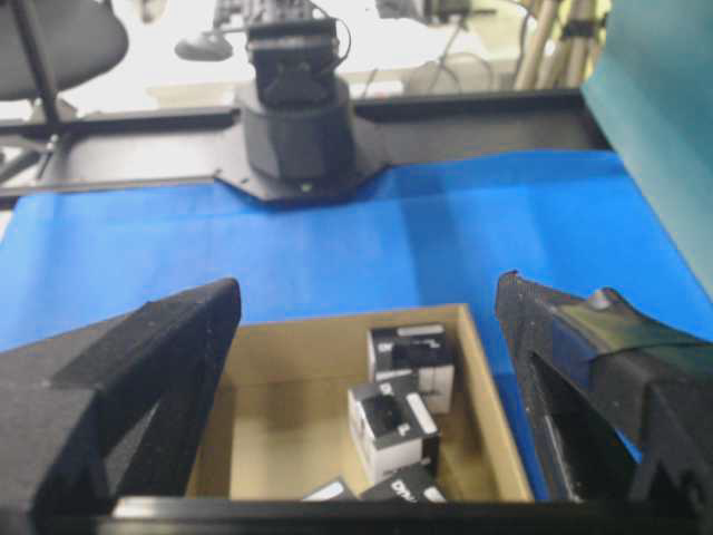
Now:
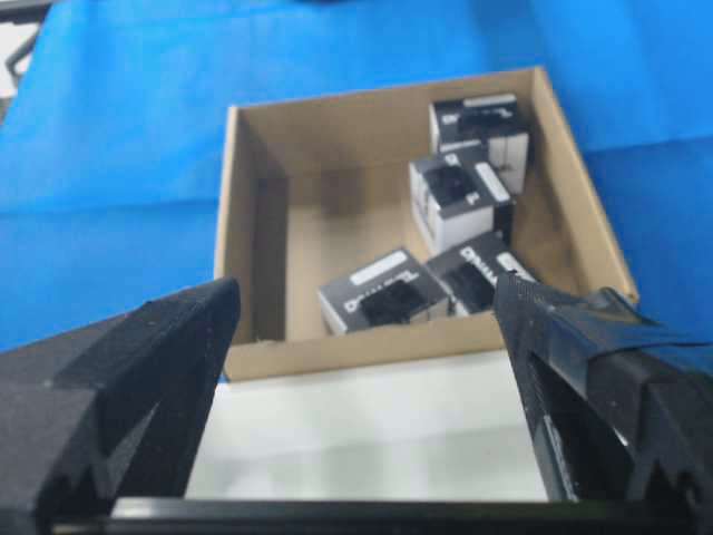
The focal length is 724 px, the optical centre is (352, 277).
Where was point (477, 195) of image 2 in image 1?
[407, 426]
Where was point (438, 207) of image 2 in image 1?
[373, 437]
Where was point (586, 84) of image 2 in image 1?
hidden
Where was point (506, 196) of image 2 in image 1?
[433, 428]
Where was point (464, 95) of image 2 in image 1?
[397, 324]
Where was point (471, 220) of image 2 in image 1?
[402, 451]
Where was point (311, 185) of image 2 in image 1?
[257, 396]
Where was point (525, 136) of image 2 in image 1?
[451, 367]
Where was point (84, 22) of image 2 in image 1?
[50, 216]
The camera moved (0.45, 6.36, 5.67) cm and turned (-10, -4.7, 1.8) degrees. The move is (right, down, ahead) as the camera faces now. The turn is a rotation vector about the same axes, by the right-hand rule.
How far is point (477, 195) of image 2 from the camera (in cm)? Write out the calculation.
Match in image 1: (407, 426)
Lens distortion: small
Without the rotation = (407, 426) rotated by (10, 4.7, -1.8) degrees = (468, 296)
Parallax in y = 296 − 195 = 101 px
Pixels from centre = 296 − 277 = 19 px
Depth = (focal length × move down − pixels from centre × move ahead) ÷ parallax = (724 × 6.36 − 19 × 5.67) ÷ 101 = (4604.64 − 107.73) ÷ 101 = 4496.91 ÷ 101 = 44.5 cm
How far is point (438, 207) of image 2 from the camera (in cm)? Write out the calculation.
Match in image 1: (373, 437)
Lens distortion: small
Without the rotation = (373, 437) rotated by (10, 4.7, -1.8) degrees = (435, 307)
Parallax in y = 307 − 207 = 100 px
Pixels from centre = 307 − 277 = 30 px
Depth = (focal length × move down − pixels from centre × move ahead) ÷ parallax = (724 × 6.36 − 30 × 5.67) ÷ 100 = (4604.64 − 170.1) ÷ 100 = 4434.54 ÷ 100 = 44.3 cm
